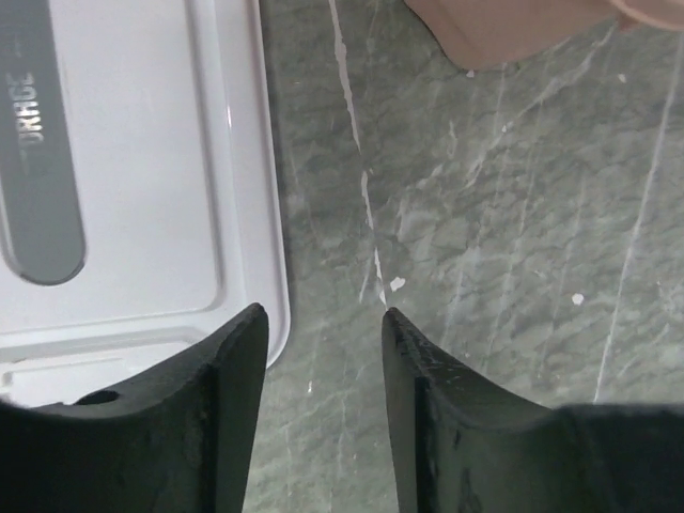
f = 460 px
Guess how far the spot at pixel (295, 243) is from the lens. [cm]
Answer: 24.6
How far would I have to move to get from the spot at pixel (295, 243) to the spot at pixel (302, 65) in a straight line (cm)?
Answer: 9.2
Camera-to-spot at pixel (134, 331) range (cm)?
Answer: 22.3
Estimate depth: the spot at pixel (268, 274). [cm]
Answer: 23.3
